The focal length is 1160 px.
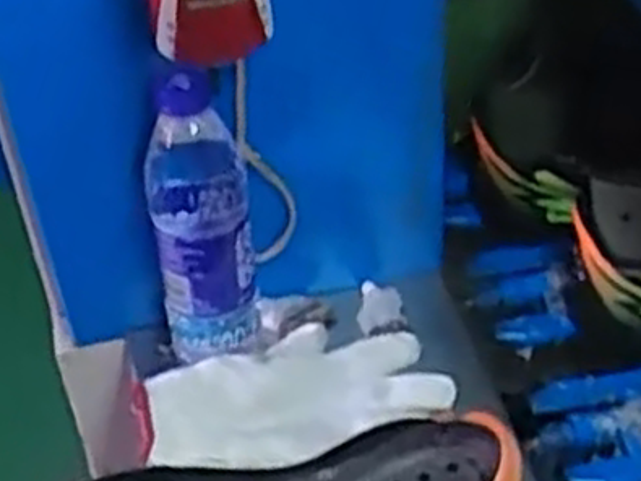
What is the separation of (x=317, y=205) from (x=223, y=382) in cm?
17.2

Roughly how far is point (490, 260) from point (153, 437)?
32.0cm

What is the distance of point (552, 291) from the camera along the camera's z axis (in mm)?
882

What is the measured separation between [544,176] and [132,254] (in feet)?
1.047

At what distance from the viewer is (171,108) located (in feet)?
2.217

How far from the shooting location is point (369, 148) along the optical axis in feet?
2.769

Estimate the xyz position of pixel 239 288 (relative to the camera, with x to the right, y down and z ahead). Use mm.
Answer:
(-53, 31, 759)

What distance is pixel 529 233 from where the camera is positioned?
90.3 cm

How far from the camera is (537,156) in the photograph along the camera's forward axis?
0.880 metres

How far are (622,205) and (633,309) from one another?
0.083m

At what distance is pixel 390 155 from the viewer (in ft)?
2.751

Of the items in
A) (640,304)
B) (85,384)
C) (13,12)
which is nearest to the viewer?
(13,12)

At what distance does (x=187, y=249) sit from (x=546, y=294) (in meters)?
0.297

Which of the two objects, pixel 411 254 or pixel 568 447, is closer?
pixel 568 447

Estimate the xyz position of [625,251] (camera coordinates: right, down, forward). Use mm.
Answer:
(212, 7, 803)

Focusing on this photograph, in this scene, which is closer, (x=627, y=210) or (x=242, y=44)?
(x=242, y=44)

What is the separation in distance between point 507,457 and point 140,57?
327mm

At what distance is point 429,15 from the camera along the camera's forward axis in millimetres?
762

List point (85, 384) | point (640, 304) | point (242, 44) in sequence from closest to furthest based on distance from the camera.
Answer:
point (242, 44) < point (640, 304) < point (85, 384)

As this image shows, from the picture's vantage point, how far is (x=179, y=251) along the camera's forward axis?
2.403ft

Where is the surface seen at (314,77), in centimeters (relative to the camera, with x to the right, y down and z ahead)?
(-0.5, -11.9, 83.6)

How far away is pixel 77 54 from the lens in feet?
2.401

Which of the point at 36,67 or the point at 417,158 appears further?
the point at 417,158
